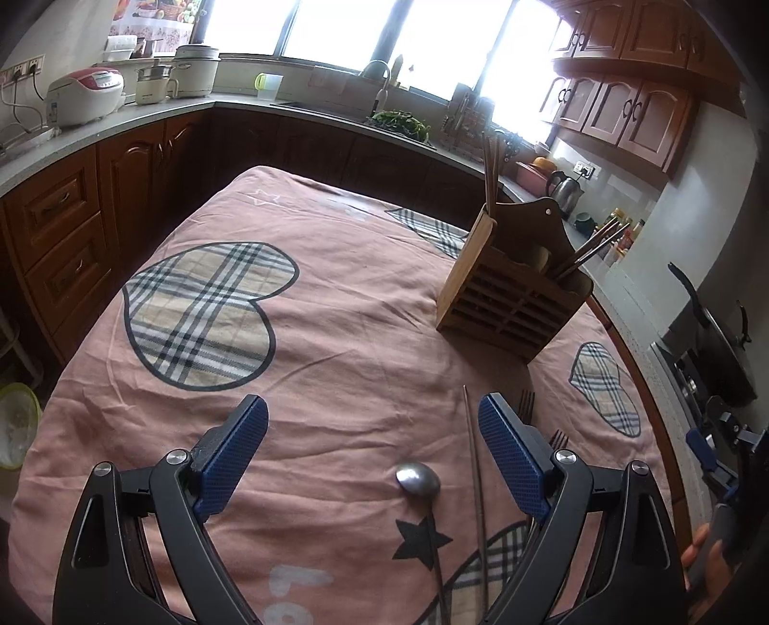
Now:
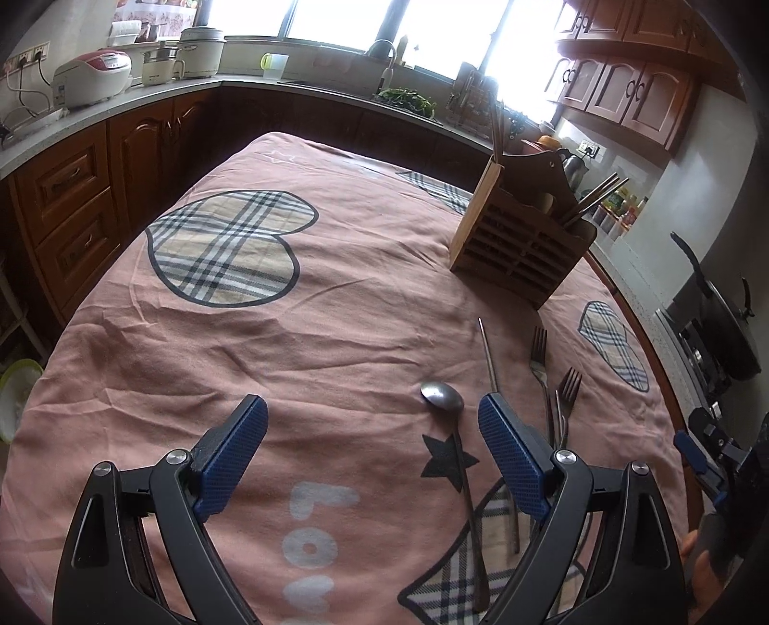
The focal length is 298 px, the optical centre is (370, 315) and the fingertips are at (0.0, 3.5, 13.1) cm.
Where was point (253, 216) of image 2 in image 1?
[230, 276]
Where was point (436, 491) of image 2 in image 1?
[407, 570]
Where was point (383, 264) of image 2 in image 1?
[364, 331]
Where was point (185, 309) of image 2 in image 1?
[161, 392]
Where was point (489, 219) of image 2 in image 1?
[479, 280]
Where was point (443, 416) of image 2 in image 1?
[417, 500]
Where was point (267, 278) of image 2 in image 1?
[242, 355]
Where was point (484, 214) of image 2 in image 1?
[474, 274]
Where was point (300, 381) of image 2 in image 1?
[274, 472]
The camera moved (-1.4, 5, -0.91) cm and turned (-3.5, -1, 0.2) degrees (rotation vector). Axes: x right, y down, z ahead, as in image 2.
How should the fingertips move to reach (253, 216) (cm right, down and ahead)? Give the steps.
In image 1: (230, 276)
Lens distortion: too large to triangulate
Depth by eye ≈ 29.6 cm
Right of the camera ≈ -12.9 cm
Down from the camera ≈ -10.9 cm
From the fingertips = (right, down, depth) - fingertips = (-12.9, -10.9, 29.6) - (0.0, 3.5, 13.1) = (-12.9, -14.4, 16.5) cm
Would the fingertips close on that exact spot? no
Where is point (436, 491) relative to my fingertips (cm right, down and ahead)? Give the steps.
In image 1: (407, 570)
Lens distortion: too large to triangulate
Depth by eye ≈ 16.1 cm
Right of the camera ≈ 4.2 cm
Down from the camera ≈ 11.1 cm
From the fingertips = (right, down, depth) - fingertips = (4.2, 11.1, 16.1) - (0.0, 3.5, 13.1) = (4.2, 7.6, 3.0) cm
Would the fingertips close on that exact spot? no
